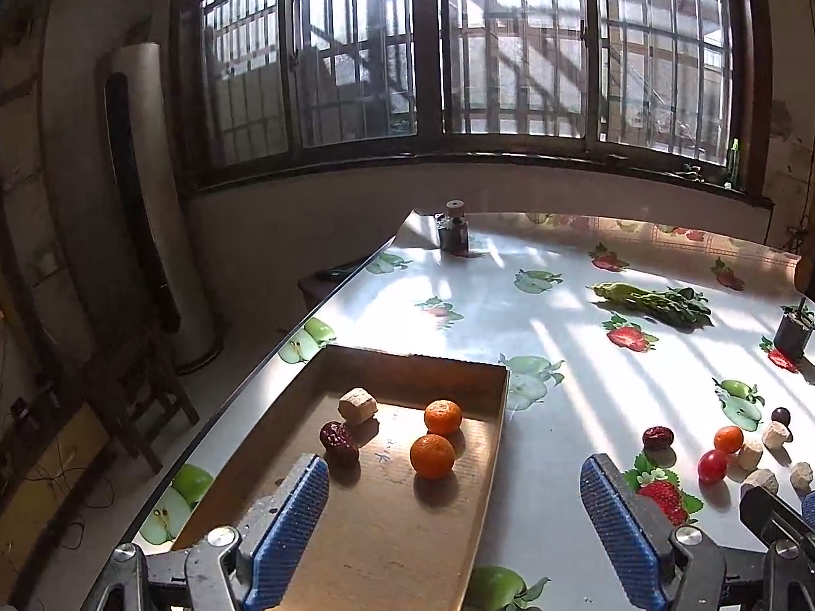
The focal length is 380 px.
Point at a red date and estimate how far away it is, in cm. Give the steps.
Pixel: (341, 451)
Edge pixels: (329, 422), (348, 466)
Size in the image = √((348 - 329)² + (466 - 422)²) = 48 px
Actual size ≈ 4.0 cm
Depth = focal length · actual size / size in the image = 380 · 4.0 / 48 = 31.7 cm
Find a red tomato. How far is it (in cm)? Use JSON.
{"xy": [711, 468], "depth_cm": 25.9}
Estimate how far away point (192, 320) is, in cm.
159.4
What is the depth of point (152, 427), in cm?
127.5
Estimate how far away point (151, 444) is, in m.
1.215
